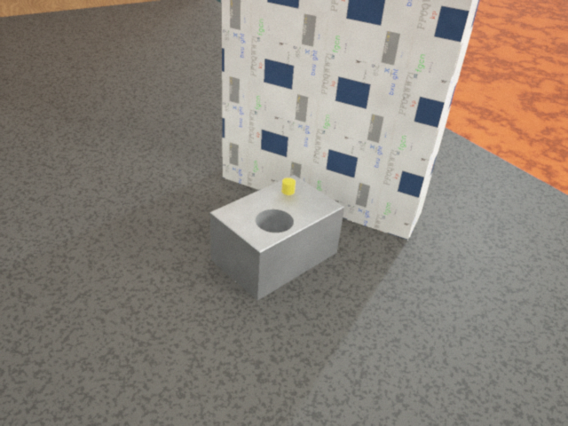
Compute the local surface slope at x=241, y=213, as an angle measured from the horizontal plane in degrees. 0
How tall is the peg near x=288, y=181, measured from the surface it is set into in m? 0.01
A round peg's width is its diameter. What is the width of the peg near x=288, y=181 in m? 0.01
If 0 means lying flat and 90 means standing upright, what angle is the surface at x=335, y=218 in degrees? 90
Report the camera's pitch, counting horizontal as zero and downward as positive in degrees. 37
